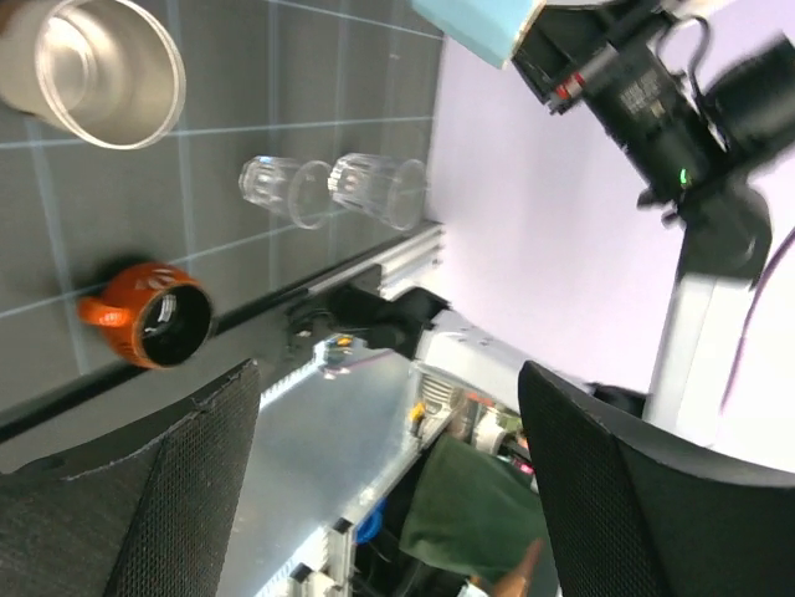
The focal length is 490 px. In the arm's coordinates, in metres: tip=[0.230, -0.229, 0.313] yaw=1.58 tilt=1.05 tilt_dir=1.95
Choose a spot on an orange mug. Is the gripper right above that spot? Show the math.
Orange mug: pixel (172, 323)
Going straight down, the gripper lands: left of the picture
Offset right in the picture ~ 0.096 m
Offset up in the picture ~ -0.142 m
Picture right, in the arm's axes = (cos(yaw), sin(yaw)) = (cos(1.58), sin(1.58)) = (-0.009, 1.000)
Picture up, in the arm's axes = (-sin(yaw), cos(yaw)) = (-1.000, -0.009)
Move = offset right * picture right + offset up * picture up = 0.096 * (-0.009, 1.000) + (-0.142) * (-1.000, -0.009) = (0.141, 0.097) m
Target = tip + move = (0.230, -0.229) + (0.141, 0.097) = (0.371, -0.132) m
Length of the move = sqrt(0.141**2 + 0.097**2) = 0.171 m
Lined up (within 0.02 m)? 0.171 >= 0.02, so no
